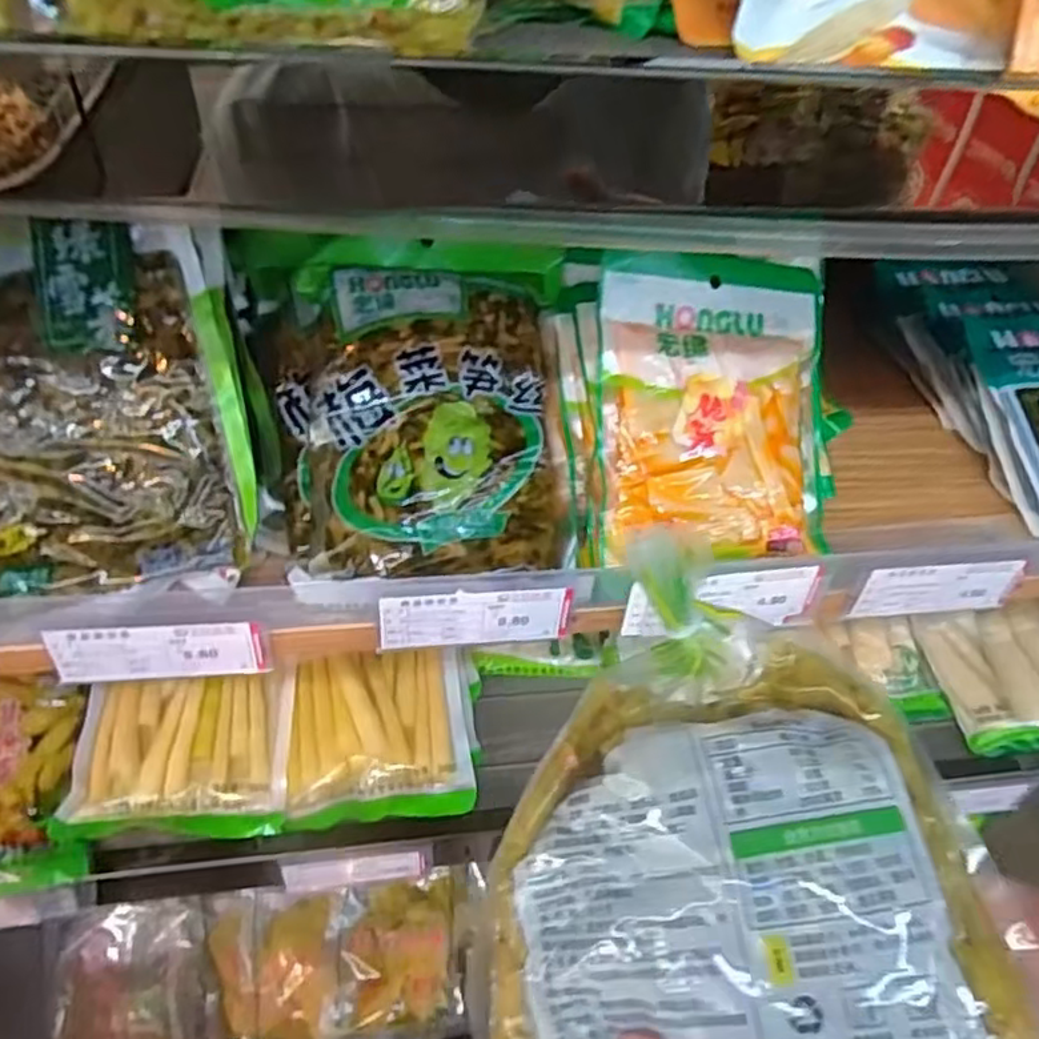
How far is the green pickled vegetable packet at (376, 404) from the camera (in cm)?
42.6
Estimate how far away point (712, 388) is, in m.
0.421
